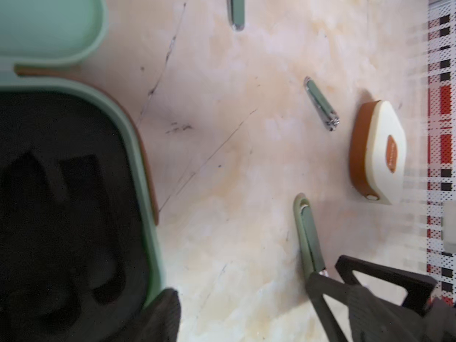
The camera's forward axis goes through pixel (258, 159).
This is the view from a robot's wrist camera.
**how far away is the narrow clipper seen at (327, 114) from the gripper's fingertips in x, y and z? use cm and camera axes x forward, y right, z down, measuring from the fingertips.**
(14.6, 6.4, -9.1)

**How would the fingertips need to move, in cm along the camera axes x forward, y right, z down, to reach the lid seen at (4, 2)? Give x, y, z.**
(-0.7, -9.2, -10.3)

